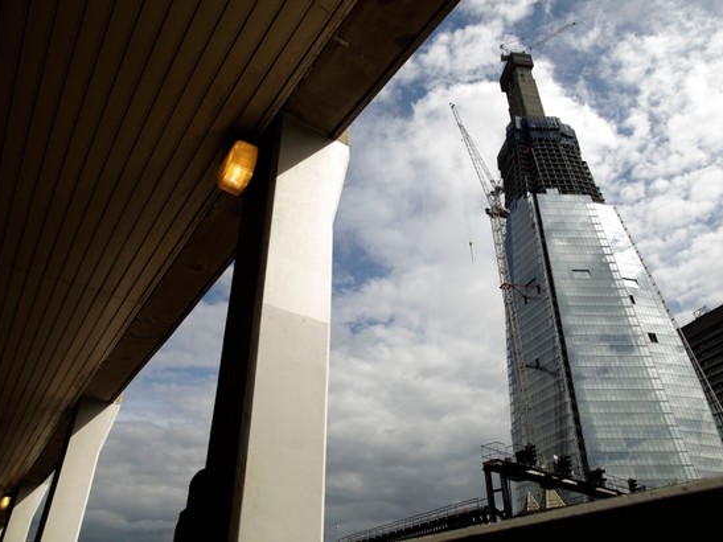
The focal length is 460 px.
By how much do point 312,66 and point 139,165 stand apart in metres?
1.85

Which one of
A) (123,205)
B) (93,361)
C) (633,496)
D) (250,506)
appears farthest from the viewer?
(93,361)

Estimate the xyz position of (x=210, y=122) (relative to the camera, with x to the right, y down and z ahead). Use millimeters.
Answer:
(-1181, -1163, 3612)

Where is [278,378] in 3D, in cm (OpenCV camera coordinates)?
(-47, 61, 260)

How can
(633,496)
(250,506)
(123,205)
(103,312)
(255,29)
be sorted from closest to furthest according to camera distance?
(633,496) → (250,506) → (255,29) → (123,205) → (103,312)

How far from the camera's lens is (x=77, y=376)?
7.61 m

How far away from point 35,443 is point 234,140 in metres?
10.2

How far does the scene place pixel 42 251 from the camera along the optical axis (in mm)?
4945

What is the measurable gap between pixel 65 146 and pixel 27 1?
1236mm

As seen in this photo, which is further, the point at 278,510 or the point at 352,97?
the point at 352,97

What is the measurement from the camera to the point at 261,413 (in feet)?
8.07

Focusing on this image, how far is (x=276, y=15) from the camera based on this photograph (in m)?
2.87

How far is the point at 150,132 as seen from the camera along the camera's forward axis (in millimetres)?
3705

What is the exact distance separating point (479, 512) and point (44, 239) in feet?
109

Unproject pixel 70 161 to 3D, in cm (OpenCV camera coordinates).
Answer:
(-250, -94, 398)

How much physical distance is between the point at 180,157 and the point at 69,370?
5.37 metres

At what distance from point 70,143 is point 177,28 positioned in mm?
1573

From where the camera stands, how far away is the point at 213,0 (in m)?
2.79

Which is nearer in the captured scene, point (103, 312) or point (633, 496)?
point (633, 496)

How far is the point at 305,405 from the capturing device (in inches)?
103

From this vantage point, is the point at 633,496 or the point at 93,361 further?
the point at 93,361

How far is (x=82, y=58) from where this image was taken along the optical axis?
10.5 ft

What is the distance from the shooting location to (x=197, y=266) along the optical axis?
5005 mm
